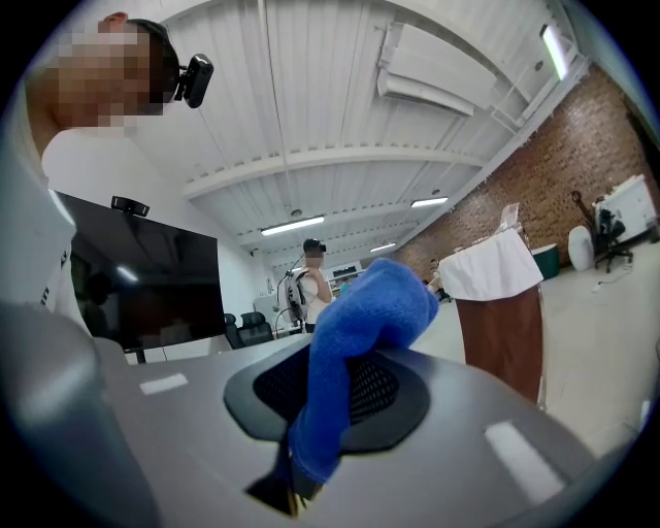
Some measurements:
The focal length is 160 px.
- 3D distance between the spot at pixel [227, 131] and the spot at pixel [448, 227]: 5.42 m
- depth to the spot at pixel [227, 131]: 1.19 m
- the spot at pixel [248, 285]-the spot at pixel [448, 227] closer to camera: The spot at pixel [248, 285]
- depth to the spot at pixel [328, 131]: 1.60 m
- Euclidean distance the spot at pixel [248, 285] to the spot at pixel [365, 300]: 3.74 m
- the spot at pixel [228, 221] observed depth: 2.63 m
